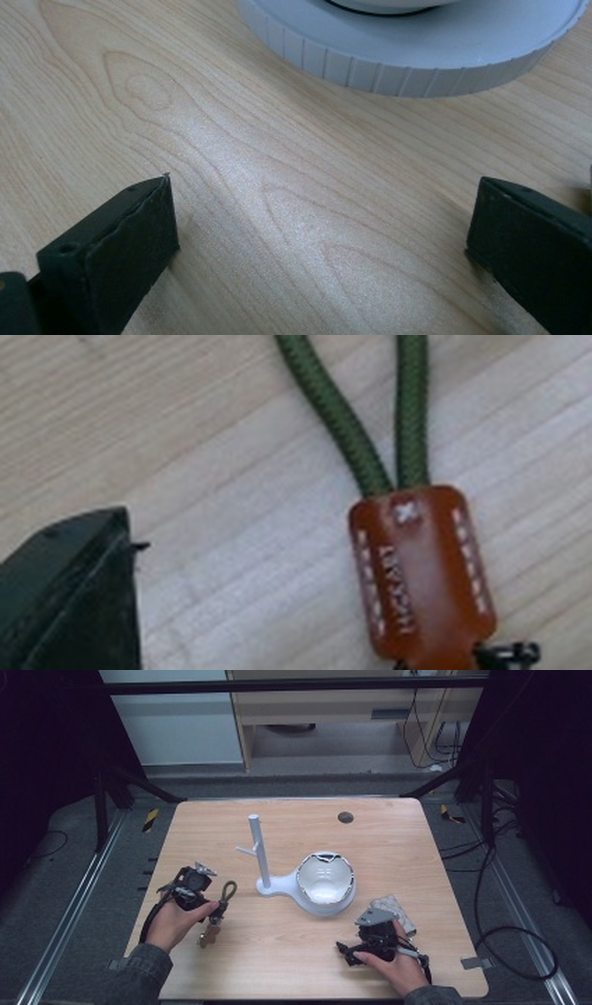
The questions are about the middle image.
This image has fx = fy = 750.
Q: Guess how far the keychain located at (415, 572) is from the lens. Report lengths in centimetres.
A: 14.5
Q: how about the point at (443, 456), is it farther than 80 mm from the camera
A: Yes
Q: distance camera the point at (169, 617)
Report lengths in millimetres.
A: 162
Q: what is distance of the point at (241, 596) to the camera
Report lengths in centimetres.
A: 16.1
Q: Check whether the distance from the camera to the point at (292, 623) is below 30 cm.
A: Yes
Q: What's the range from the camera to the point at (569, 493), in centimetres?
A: 15.6
